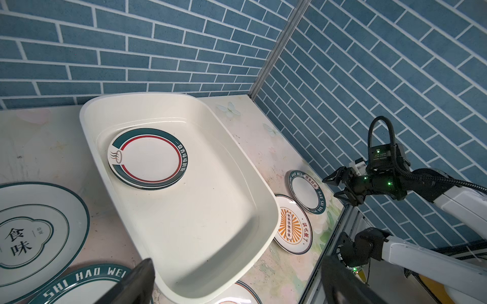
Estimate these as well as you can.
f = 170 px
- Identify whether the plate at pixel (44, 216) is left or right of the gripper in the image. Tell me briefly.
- Left, no doubt.
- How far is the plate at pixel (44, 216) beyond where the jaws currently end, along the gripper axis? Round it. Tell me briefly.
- 17 centimeters forward.
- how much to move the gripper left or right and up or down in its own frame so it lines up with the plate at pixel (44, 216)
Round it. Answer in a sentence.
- It's 34 centimeters left and 12 centimeters down in the gripper's frame.
